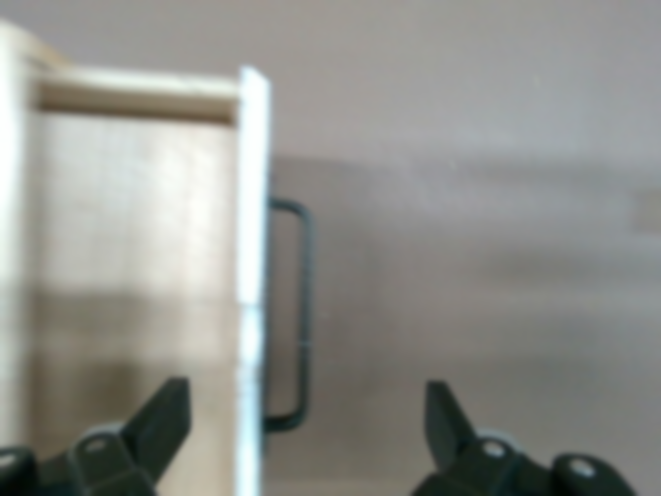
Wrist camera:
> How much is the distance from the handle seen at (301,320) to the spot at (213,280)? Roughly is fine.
Roughly 18 centimeters.
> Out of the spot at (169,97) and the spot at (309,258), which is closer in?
The spot at (169,97), I think.
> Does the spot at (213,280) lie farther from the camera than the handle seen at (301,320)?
no
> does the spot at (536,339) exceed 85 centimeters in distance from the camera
no
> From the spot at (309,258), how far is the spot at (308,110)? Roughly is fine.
Around 16 centimeters, point to point.
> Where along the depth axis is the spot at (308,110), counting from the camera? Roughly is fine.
Around 43 centimeters.
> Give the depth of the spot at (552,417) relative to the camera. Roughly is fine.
46 centimeters, roughly.
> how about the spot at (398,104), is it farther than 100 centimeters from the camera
no
